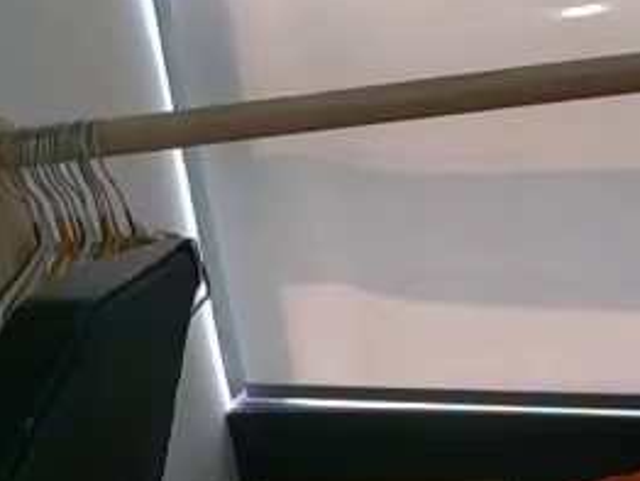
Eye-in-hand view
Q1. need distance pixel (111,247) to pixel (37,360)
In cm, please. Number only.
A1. 70.6

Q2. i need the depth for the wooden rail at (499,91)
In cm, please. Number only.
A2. 66.7

